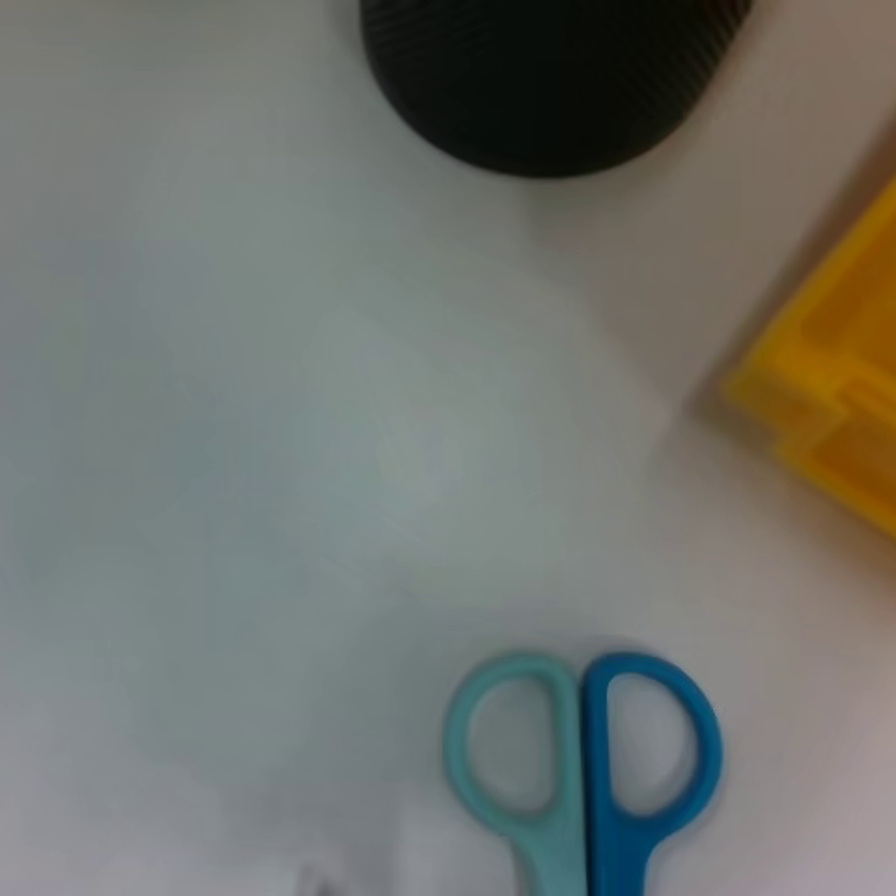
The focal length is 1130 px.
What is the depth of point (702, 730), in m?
0.216
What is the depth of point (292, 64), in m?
0.249
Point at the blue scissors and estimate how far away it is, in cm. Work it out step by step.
Pixel: (566, 863)
Opposite edges: (447, 774), (719, 774)
Span in the image = 719 - 447 = 272 px
Actual span ≈ 5.1 cm
Distance from the camera = focal length × actual span / span in the image = 1130 × 5.1 / 272 = 21.2 cm
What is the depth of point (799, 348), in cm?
17.3
